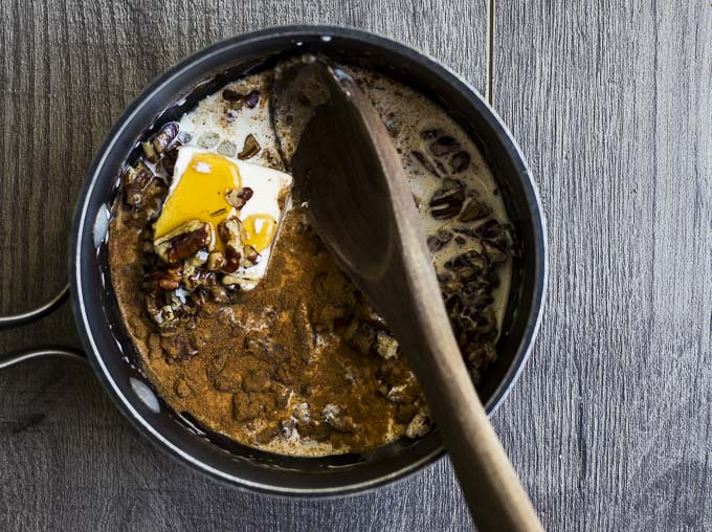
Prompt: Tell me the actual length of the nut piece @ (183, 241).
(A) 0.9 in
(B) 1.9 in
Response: A

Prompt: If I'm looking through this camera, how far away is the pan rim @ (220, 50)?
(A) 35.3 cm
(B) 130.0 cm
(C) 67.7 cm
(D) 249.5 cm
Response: A

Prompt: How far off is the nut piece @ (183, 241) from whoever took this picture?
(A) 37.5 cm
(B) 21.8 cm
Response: A

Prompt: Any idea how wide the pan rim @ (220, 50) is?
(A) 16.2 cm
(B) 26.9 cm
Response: A

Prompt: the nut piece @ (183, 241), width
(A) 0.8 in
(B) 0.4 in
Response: B

